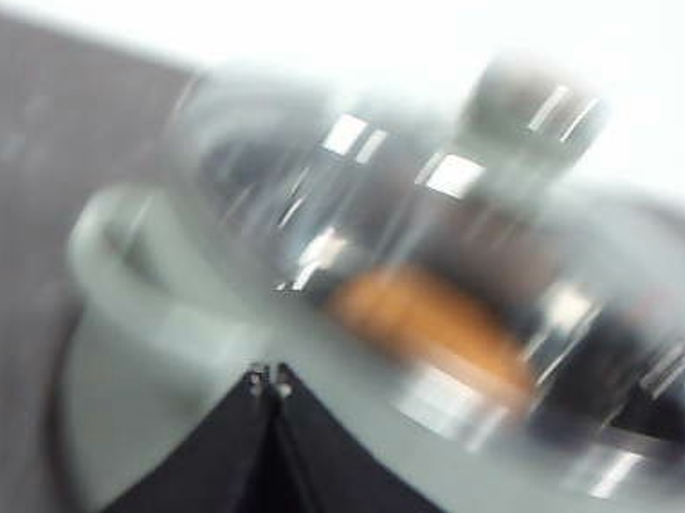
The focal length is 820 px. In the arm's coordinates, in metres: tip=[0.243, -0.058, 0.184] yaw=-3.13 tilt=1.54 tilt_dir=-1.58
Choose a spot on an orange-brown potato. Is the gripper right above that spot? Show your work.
Orange-brown potato: pixel (426, 328)
Where the gripper would land: below the image
Gap right in the image ≈ 0.098 m
Gap up in the image ≈ 0.189 m
Image right, in the arm's axes = (cos(yaw), sin(yaw)) = (cos(-3.13), sin(-3.13)) = (-1.000, -0.012)
Image up, in the arm's axes = (-sin(yaw), cos(yaw)) = (0.012, -1.000)
Move = gap right * image right + gap up * image up = 0.098 * (-1.000, -0.012) + 0.189 * (0.012, -1.000) = (-0.096, -0.190) m
Target = tip + move = (0.243, -0.058) + (-0.096, -0.190) = (0.147, -0.248) m
Distance to move = sqrt((-0.096)^2 + (-0.190)^2) = 0.213 m
Lined up (within 0.02 m)? 0.213 >= 0.02, so no
